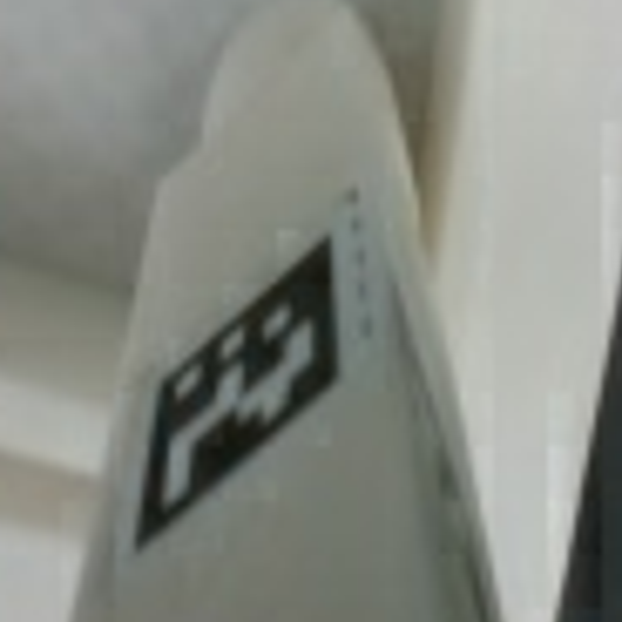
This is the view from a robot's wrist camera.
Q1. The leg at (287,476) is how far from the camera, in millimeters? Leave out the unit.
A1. 86

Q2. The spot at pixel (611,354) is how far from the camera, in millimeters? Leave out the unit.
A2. 188

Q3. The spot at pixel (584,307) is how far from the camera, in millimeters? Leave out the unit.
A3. 155

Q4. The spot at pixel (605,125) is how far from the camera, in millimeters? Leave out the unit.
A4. 149

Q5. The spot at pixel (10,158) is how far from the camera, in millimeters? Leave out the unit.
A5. 175

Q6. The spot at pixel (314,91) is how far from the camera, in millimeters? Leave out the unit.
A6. 118

